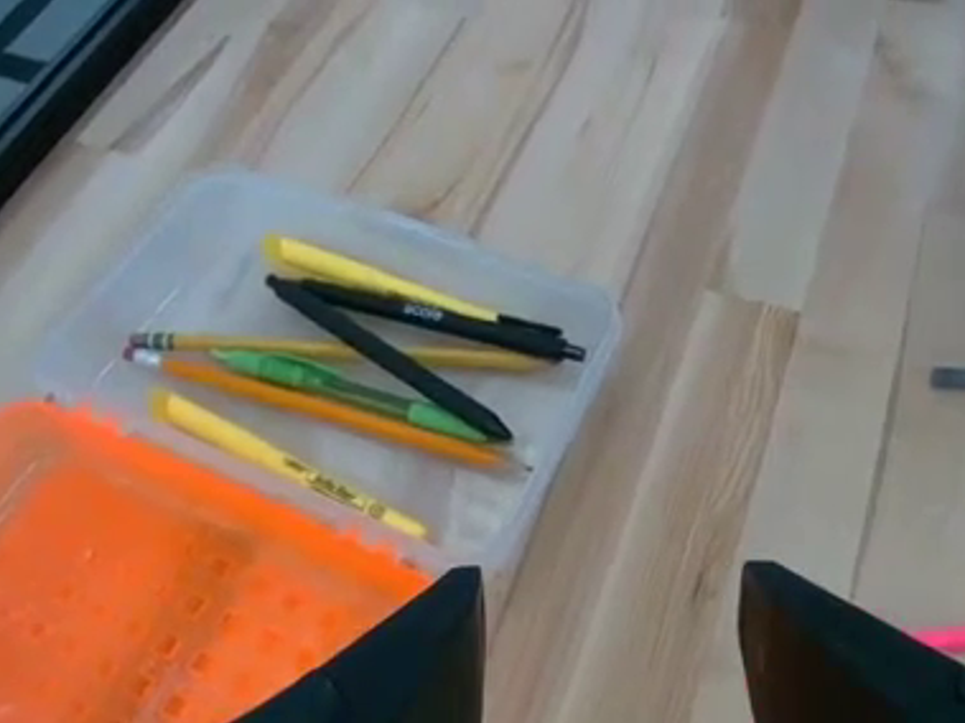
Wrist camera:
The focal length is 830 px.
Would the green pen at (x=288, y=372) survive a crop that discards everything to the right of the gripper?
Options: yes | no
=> yes
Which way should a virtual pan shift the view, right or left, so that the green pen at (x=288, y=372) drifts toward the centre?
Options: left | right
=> left
